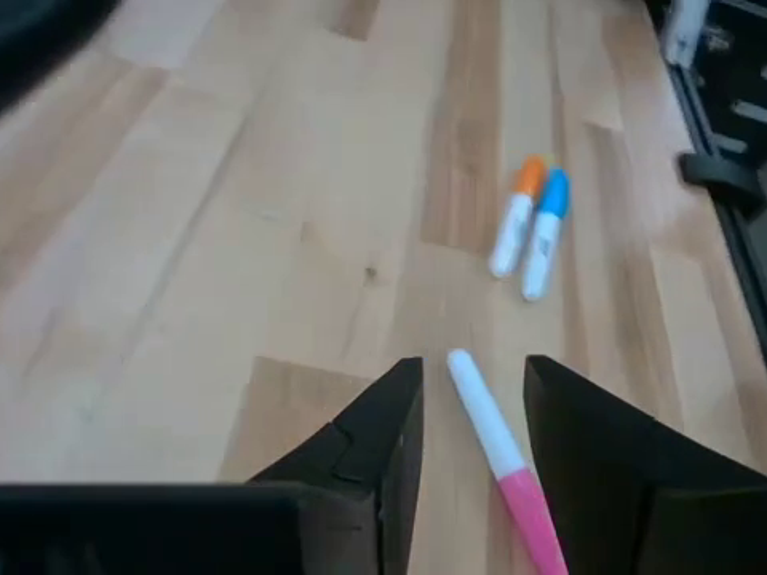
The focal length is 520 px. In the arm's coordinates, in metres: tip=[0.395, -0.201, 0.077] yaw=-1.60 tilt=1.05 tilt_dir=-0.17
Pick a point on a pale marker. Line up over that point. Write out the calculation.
Pale marker: at (544, 246)
Spot straight below the gripper: (404, 502)
Offset right in the picture ≈ 0.061 m
Offset up in the picture ≈ 0.119 m
Picture right, in the arm's axes = (cos(yaw), sin(yaw)) = (cos(-1.60), sin(-1.60)) = (-0.029, -1.000)
Picture up, in the arm's axes = (-sin(yaw), cos(yaw)) = (1.000, -0.029)
Move = offset right × picture right + offset up × picture up = 0.061 × (-0.029, -1.000) + 0.119 × (1.000, -0.029) = (0.117, -0.064) m
Goal = tip + move = (0.395, -0.201) + (0.117, -0.064) = (0.512, -0.265) m
Distance to move = √(0.117² + (-0.064)²) = 0.133 m
Lined up already (within 0.02 m)? 0.133 ≥ 0.02, so no
